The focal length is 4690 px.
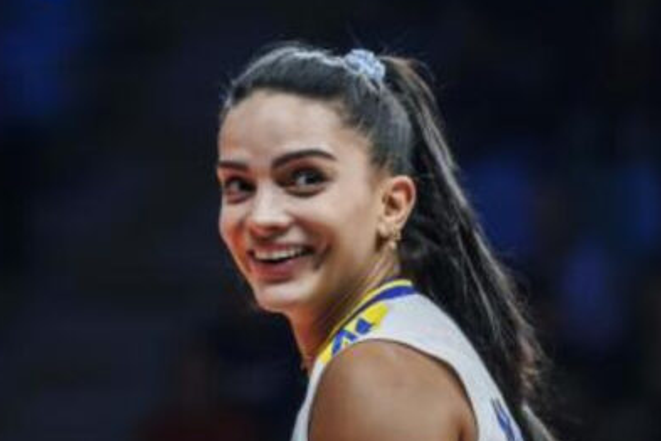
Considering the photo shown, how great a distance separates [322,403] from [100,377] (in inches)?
563

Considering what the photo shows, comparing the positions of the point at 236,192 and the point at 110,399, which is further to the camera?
the point at 110,399

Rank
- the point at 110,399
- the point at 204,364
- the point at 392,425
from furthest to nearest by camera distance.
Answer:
the point at 110,399 > the point at 204,364 > the point at 392,425

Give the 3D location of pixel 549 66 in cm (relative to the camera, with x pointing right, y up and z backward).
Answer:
(92, 65, -1983)

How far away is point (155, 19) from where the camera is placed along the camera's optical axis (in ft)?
77.0

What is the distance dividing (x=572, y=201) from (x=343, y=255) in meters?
13.0

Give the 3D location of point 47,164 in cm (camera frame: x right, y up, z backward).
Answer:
(-130, 26, -2165)

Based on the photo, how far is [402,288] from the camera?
18.7 feet

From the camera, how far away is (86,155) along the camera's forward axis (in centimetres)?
2190

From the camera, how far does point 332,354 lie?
5362 millimetres

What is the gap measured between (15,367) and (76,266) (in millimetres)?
1075

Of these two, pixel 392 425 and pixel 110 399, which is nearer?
pixel 392 425

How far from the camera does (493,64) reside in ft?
64.7

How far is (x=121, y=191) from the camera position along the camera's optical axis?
2145 centimetres

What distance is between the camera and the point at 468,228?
19.6 ft

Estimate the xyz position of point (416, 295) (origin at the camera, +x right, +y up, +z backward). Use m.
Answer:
(0.10, -0.09, -5.71)

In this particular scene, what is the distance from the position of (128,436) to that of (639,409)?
368 centimetres

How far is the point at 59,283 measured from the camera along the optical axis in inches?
807

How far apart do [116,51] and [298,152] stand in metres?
17.7

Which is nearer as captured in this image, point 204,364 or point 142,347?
point 204,364

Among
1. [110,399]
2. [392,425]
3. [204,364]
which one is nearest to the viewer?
[392,425]

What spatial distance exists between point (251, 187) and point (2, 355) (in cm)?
1420

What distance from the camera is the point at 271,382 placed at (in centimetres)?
1695
